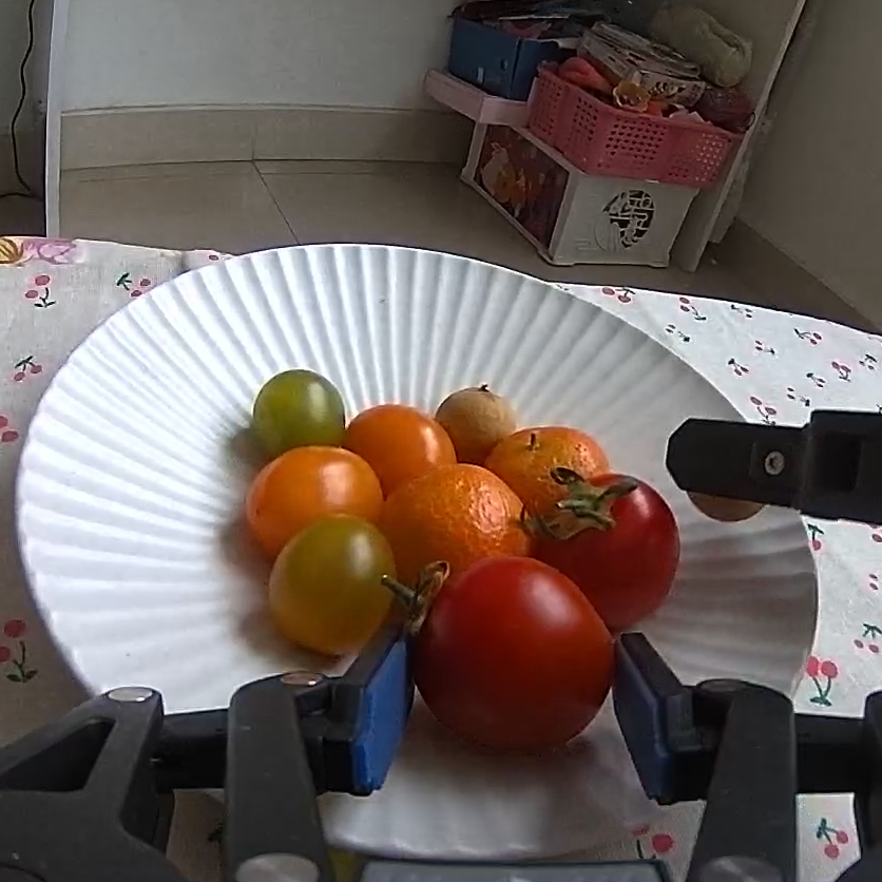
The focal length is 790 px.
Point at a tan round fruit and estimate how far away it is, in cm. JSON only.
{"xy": [480, 418], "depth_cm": 22.9}
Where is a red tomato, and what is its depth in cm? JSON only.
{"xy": [515, 651], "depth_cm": 13.7}
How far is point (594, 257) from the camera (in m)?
1.17
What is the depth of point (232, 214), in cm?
102.0
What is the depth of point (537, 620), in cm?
13.9
